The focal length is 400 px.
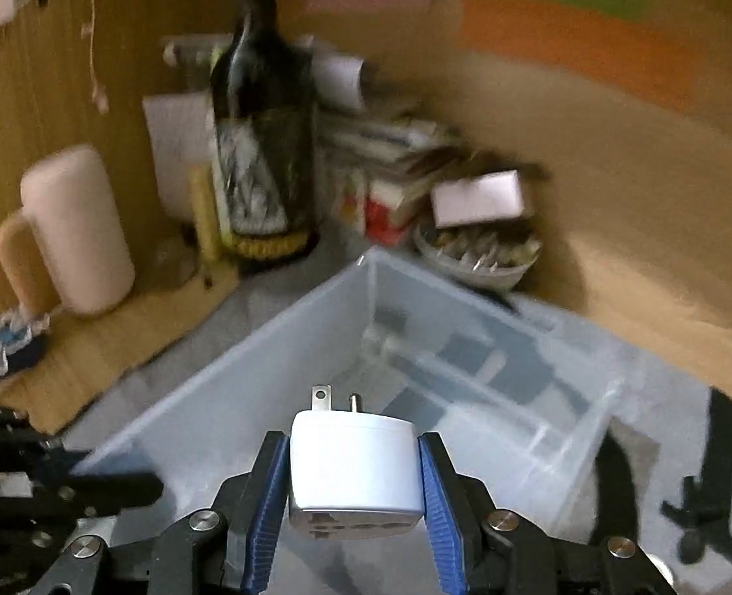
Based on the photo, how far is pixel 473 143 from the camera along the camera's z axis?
35.4 cm

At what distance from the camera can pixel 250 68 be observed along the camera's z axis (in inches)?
9.14

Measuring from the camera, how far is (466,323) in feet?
0.722

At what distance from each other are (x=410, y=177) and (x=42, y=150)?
0.334 meters

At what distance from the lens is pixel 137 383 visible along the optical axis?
0.252 meters

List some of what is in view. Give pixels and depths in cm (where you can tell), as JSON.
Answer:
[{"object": "white plug adapter", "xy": [354, 470], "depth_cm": 9.6}, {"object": "clear plastic bin", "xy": [256, 372]}]

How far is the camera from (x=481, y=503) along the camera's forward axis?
8.0 cm

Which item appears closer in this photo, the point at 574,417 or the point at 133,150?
the point at 574,417

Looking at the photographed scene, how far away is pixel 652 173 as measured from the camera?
0.862ft

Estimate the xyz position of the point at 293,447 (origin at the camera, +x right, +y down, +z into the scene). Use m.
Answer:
(-0.019, 0.040, 0.101)

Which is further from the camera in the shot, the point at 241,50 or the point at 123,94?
the point at 123,94

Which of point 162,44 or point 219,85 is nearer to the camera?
point 219,85

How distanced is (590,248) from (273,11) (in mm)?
325

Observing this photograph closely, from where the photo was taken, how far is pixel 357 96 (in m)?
0.274

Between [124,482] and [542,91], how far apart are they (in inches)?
15.36

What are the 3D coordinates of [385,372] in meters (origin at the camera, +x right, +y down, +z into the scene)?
(0.013, 0.050, 0.266)

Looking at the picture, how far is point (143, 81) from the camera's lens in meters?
0.322
